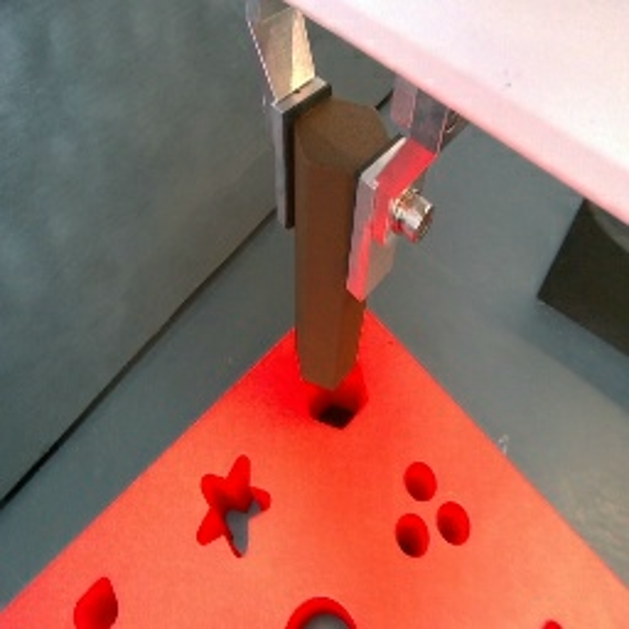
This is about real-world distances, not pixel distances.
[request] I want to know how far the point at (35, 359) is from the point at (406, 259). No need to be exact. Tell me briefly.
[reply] Approximately 28 cm.
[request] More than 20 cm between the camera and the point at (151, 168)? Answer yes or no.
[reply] yes
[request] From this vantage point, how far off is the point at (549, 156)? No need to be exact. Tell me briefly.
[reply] 7 cm from the camera.
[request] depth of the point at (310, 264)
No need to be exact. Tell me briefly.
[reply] 16 cm.
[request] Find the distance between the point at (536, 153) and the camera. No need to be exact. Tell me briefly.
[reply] The depth is 7 cm.
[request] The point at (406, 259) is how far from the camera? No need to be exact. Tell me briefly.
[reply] Around 32 cm.
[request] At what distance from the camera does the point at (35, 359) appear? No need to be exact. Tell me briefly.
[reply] Depth: 26 cm.
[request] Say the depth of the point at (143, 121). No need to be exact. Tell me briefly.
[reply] Close to 29 cm.
